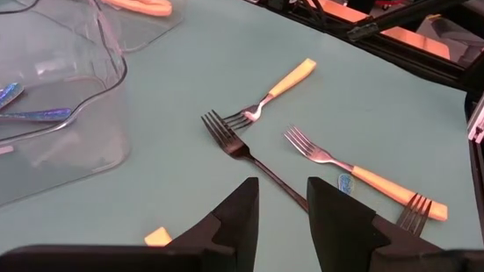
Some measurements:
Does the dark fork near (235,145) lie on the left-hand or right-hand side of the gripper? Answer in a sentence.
Relative to the gripper, the dark fork near (235,145) is on the left.
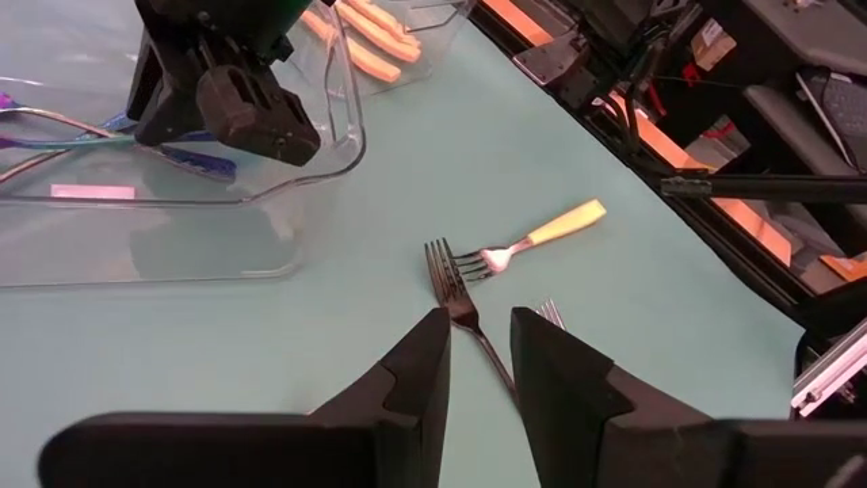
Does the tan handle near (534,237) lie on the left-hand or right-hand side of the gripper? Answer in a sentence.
Relative to the gripper, the tan handle near (534,237) is on the right.
